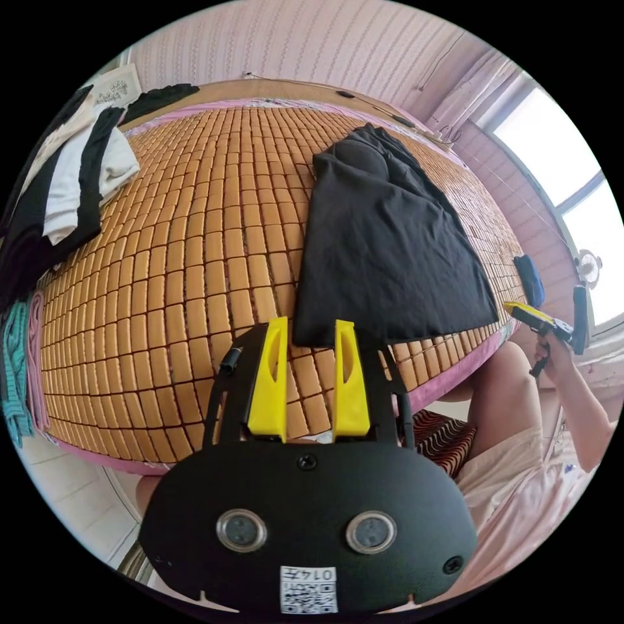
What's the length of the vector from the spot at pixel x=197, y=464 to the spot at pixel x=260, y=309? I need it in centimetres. 16 centimetres
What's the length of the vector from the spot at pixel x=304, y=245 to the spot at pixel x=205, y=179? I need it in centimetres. 21 centimetres
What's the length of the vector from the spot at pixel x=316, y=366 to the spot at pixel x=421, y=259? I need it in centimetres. 23 centimetres
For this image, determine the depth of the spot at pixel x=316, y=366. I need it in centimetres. 19 centimetres
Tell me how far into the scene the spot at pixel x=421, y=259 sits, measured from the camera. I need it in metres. 0.25 metres
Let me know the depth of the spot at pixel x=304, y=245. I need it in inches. 8 inches
